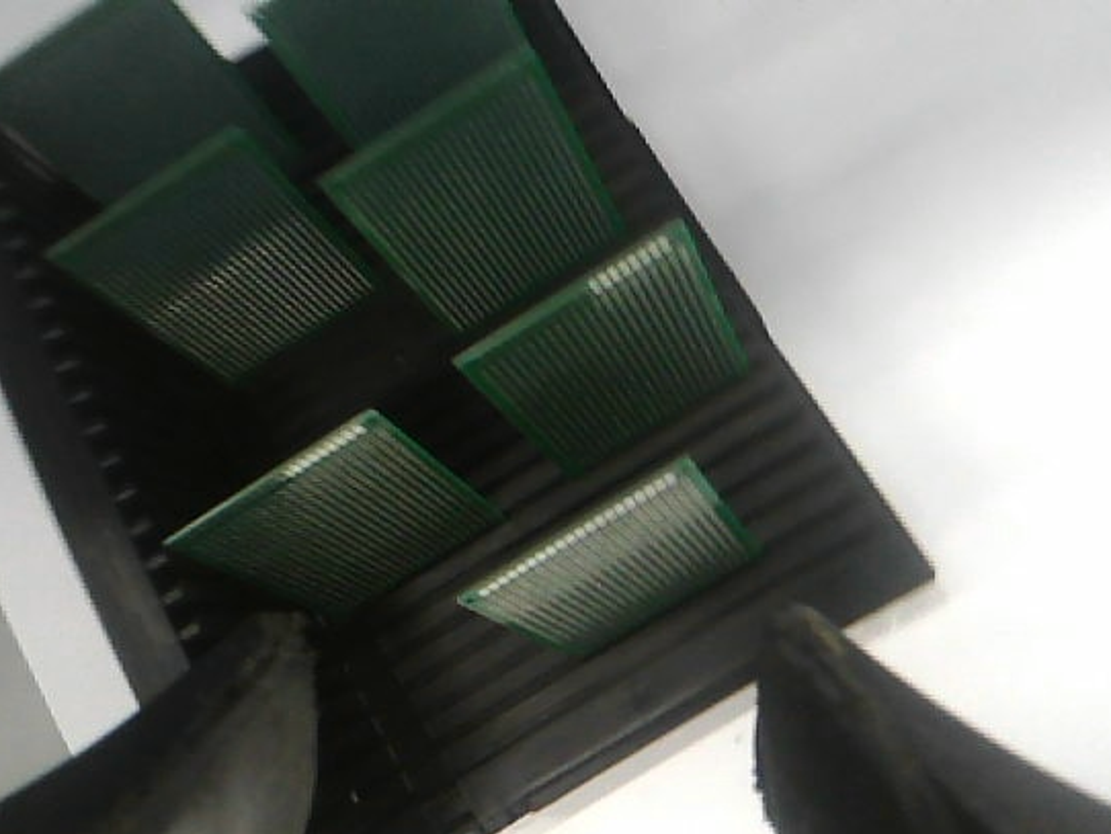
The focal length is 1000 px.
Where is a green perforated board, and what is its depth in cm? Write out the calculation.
Position in the image: (634, 343)
Endpoints: (511, 420), (716, 293)
Size in pixels = √((716 − 511)² + (420 − 293)²) = 241 px
Actual size ≈ 6.1 cm
Distance from the camera = focal length × actual size ÷ size in pixels = 1000 × 6.1 ÷ 241 = 25.3 cm
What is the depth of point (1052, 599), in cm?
29.3
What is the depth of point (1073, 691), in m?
0.288
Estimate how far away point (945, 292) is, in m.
0.314
